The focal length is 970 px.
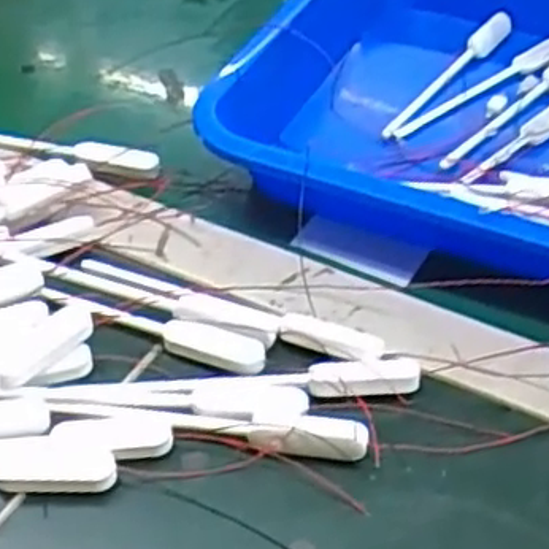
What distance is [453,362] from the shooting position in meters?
0.401

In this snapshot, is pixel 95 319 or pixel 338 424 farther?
pixel 95 319

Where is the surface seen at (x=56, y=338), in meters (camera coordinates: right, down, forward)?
(-0.088, 0.026, 0.394)

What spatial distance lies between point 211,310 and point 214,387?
40 millimetres

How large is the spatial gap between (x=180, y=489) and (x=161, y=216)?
0.514 feet

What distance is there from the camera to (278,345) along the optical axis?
409 millimetres

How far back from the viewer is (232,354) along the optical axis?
0.400 meters

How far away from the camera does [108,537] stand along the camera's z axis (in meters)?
0.345

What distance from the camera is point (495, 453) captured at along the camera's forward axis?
14.61 inches

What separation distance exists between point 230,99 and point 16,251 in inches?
5.64

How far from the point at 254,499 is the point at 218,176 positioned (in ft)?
0.639

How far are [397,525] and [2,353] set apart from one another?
0.558ft

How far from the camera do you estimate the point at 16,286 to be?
42.1cm

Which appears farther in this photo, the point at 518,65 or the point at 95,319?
the point at 518,65

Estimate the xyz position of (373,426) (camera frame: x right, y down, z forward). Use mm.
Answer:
(38, 58, 367)

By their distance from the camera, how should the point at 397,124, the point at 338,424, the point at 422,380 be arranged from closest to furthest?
the point at 338,424 → the point at 422,380 → the point at 397,124

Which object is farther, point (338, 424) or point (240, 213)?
point (240, 213)

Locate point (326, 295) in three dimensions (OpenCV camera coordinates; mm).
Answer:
(23, 10, 437)

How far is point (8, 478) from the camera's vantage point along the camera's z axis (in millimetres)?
356

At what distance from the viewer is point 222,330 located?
1.331ft

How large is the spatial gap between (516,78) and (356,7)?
10.7cm

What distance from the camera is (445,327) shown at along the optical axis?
418 millimetres

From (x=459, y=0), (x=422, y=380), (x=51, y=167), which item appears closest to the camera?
(x=422, y=380)
